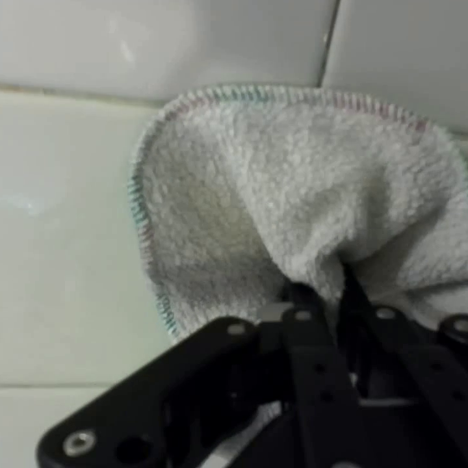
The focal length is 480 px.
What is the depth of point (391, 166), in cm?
14.9
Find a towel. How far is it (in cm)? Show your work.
Pixel: (296, 181)
Edges: (323, 89), (336, 308)
Size in pixels = sqrt((336 - 323)**2 + (308 - 89)**2) = 219 px
Physical size ~ 6.5 cm
Depth = focal length * physical size / size in pixels = 480 * 6.5 / 219 = 14.2 cm
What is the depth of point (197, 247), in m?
0.160
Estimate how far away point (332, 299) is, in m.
0.145
